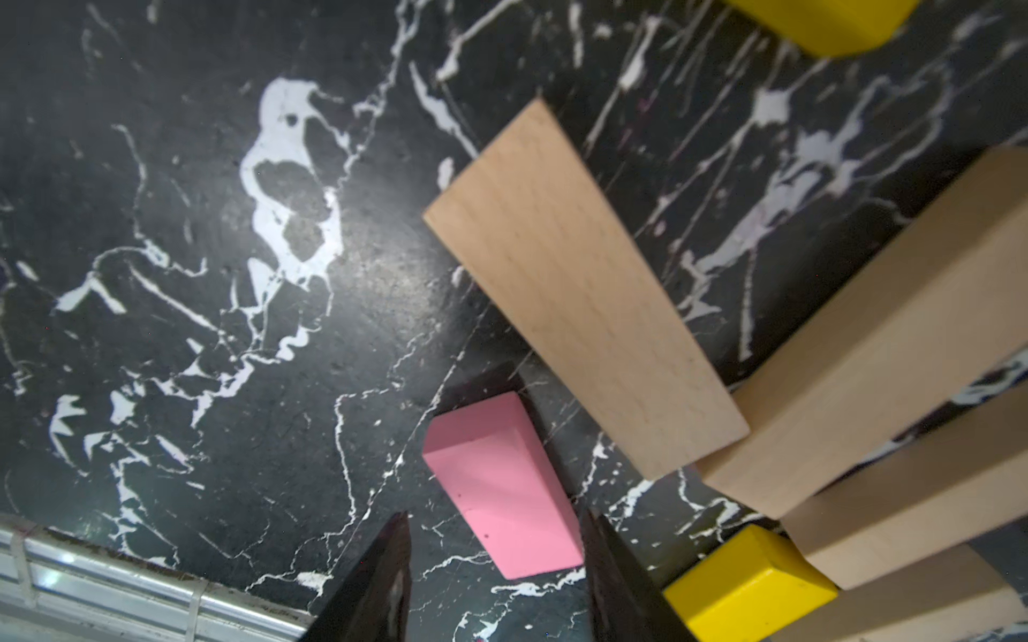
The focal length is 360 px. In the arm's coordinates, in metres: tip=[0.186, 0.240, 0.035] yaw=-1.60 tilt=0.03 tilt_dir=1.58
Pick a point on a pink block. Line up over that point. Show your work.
Pink block: pixel (501, 488)
Going straight down, the gripper lands at: (502, 495)
Gap right in the image: about -0.001 m
Gap up in the image: about 0.003 m
Image right, in the arm's axes = (cos(yaw), sin(yaw)) = (cos(-1.60), sin(-1.60)) = (-0.029, -1.000)
Image up, in the arm's axes = (-sin(yaw), cos(yaw)) = (1.000, -0.029)
Move = gap right * image right + gap up * image up = -0.001 * (-0.029, -1.000) + 0.003 * (1.000, -0.029) = (0.003, 0.001) m
New position = tip + move = (0.186, 0.240) + (0.003, 0.001) = (0.189, 0.241) m
Length of the move = sqrt(0.003^2 + 0.001^2) = 0.003 m
Lined up already (within 0.02 m)? 0.003 < 0.02, so yes
